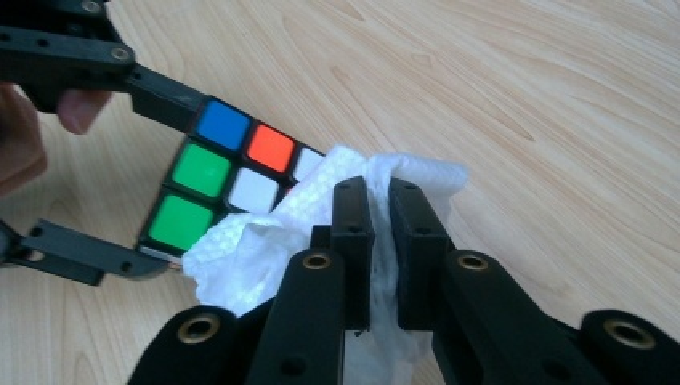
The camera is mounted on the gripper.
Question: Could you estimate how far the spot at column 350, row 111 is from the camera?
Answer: approximately 249 mm

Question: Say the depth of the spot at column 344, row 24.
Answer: approximately 304 mm

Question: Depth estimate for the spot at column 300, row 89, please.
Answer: approximately 268 mm

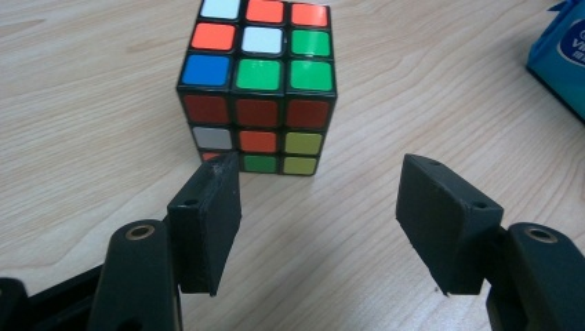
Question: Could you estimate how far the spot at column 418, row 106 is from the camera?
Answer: approximately 181 mm

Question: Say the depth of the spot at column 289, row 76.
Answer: approximately 106 mm

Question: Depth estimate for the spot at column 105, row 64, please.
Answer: approximately 178 mm

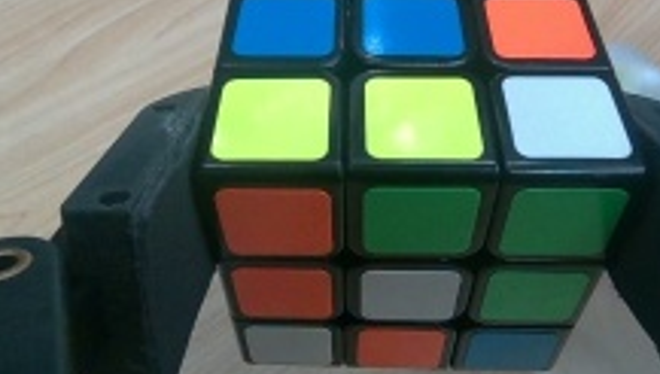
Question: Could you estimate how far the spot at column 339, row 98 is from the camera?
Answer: approximately 79 mm

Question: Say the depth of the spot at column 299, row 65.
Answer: approximately 83 mm

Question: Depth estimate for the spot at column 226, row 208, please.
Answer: approximately 79 mm

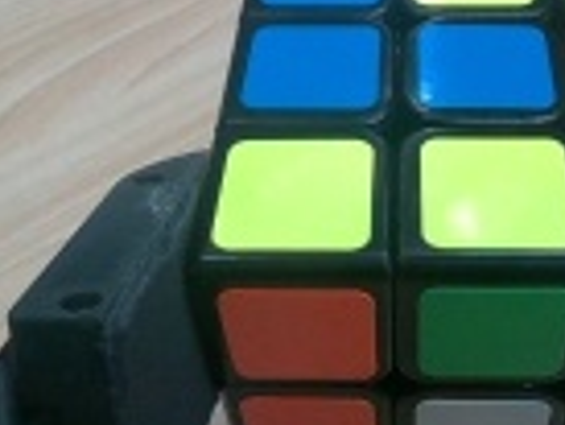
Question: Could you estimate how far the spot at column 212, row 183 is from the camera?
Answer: approximately 81 mm

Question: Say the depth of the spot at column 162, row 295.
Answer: approximately 75 mm

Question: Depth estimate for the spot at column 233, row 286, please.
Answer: approximately 76 mm

